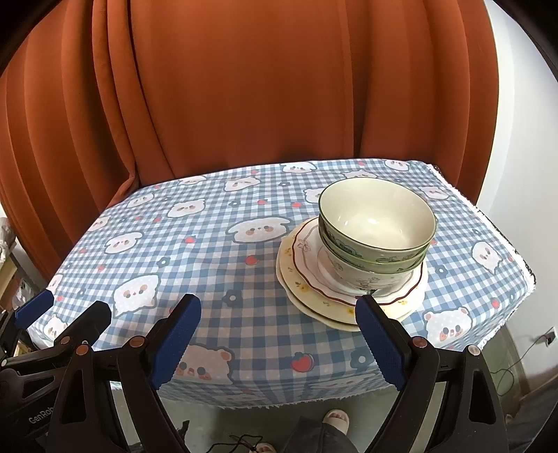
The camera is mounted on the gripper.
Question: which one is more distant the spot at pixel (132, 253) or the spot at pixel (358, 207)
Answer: The spot at pixel (132, 253)

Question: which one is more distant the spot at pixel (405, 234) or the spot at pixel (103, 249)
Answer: The spot at pixel (103, 249)

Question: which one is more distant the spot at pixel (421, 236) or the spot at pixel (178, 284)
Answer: The spot at pixel (178, 284)

